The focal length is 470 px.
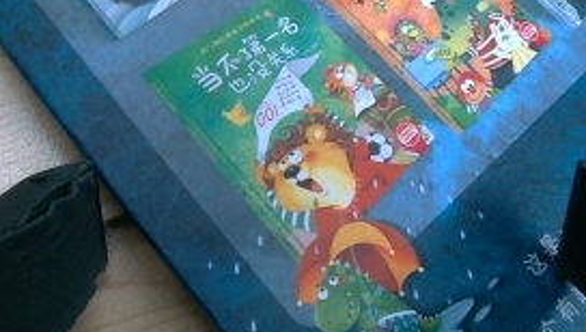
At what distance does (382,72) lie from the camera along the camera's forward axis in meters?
0.105

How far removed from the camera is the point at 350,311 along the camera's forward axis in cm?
8.8

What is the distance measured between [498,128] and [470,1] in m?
0.034

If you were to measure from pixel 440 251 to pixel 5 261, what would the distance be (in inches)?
2.93

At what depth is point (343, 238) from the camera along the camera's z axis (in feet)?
0.301

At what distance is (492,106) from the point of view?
0.349ft

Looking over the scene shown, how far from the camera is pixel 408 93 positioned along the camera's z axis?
104 millimetres

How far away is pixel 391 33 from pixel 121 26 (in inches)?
2.39

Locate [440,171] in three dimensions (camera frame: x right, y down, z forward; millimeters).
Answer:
(31, 1, 99)

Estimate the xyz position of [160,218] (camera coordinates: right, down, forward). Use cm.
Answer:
(-2.5, 1.0, 8.8)

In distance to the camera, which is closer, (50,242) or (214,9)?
(50,242)

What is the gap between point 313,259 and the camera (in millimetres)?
90

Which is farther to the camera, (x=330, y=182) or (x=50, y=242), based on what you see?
(x=330, y=182)

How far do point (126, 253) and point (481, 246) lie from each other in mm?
73

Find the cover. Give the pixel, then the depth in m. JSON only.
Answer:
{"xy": [345, 106], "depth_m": 0.101}

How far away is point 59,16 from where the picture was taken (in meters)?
0.098

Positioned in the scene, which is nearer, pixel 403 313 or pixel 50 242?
pixel 50 242

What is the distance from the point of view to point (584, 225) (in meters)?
0.081
